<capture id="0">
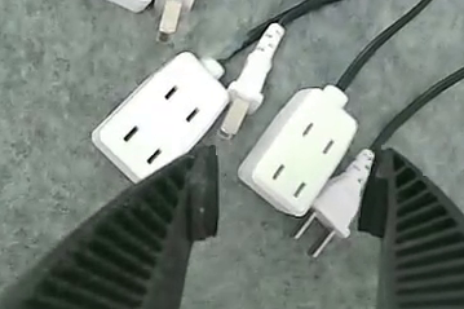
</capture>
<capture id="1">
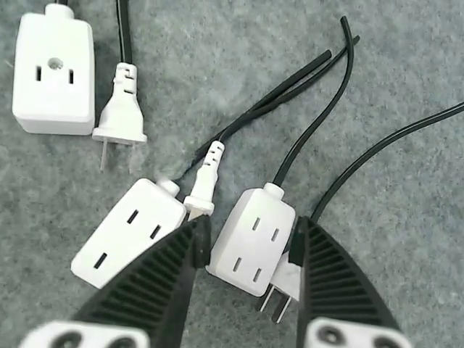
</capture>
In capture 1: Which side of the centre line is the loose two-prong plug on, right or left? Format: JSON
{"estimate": "left"}
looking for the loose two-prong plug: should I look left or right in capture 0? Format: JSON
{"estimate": "right"}
